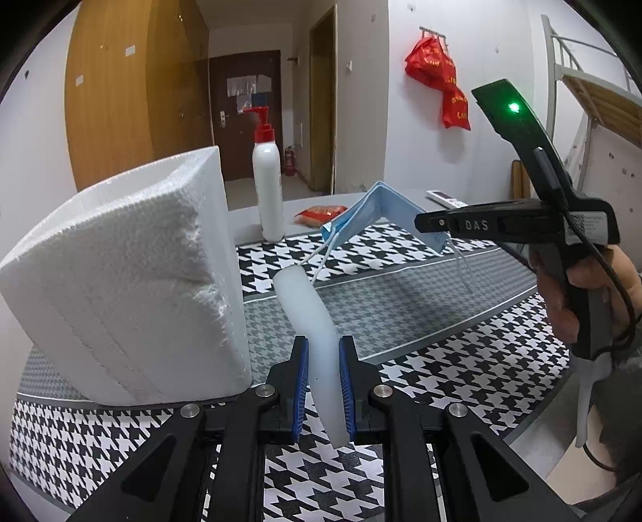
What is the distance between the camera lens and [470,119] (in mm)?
1165

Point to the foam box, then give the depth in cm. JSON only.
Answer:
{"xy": [132, 277], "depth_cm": 8.9}

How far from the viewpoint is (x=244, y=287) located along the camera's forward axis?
11.06 inches

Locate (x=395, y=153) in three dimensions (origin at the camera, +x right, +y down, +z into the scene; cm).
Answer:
(41.6, -71.3, 123.4)

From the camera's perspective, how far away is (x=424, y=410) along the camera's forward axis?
2.64 inches

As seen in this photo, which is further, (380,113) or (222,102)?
(222,102)

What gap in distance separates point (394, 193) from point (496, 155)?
6.362 feet

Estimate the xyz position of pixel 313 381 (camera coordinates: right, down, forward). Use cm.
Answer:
(-0.4, 4.9, 11.3)

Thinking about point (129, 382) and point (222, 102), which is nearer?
point (129, 382)

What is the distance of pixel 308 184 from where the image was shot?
2.879 m

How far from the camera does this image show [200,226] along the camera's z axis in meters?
0.102

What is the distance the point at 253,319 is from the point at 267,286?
5.2 cm

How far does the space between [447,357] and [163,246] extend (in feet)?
0.753

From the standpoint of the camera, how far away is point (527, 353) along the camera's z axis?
0.614 ft

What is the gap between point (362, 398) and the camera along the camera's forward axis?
0.072 m

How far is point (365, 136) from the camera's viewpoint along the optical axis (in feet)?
4.528

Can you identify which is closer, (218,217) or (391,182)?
(218,217)

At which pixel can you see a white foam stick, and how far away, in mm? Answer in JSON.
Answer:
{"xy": [311, 321], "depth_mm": 131}

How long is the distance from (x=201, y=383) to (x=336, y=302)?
0.157 m
